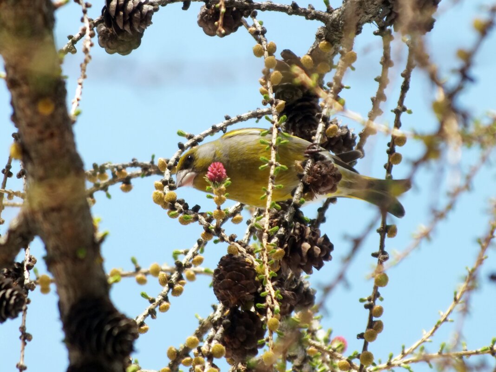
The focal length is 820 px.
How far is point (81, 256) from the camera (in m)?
0.347
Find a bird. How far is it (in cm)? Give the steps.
Position in the image: (289, 155)
Edges: (182, 155), (406, 189)
Size in the image = sqrt((406 - 182)^2 + (189 - 155)^2) = 227 px
Actual size ≈ 15.1 cm
Distance from the camera = focal length * actual size / size in the image = 820 * 15.1 / 227 = 54.5 cm
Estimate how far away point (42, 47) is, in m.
0.330
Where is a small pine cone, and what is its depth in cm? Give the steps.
Position in the image: (100, 328)
Edges: (67, 314), (133, 342)
Size in the image = sqrt((133 - 67)^2 + (342 - 314)^2) = 72 px
Actual size ≈ 3.0 cm
Distance from the camera = focal length * actual size / size in the image = 820 * 3.0 / 72 = 34.2 cm
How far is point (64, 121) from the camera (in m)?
0.337
